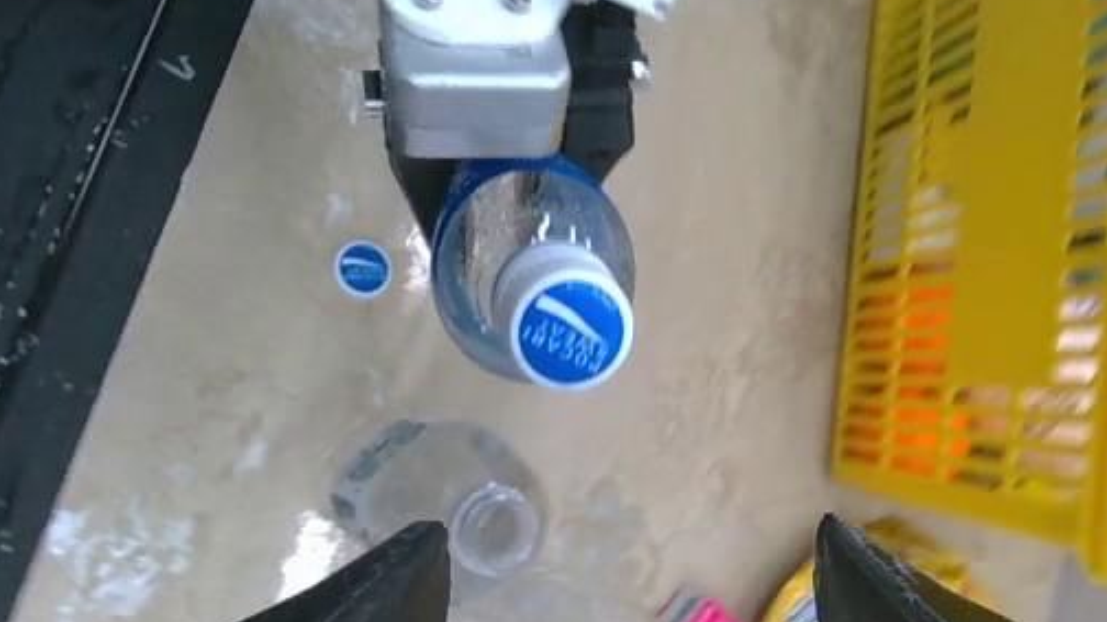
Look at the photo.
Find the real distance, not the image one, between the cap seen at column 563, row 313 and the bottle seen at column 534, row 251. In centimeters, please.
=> roughly 2.2 centimeters
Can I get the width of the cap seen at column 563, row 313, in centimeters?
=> roughly 2.9 centimeters
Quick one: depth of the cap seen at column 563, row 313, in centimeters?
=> roughly 19.6 centimeters
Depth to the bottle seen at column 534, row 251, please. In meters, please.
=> roughly 0.208 meters
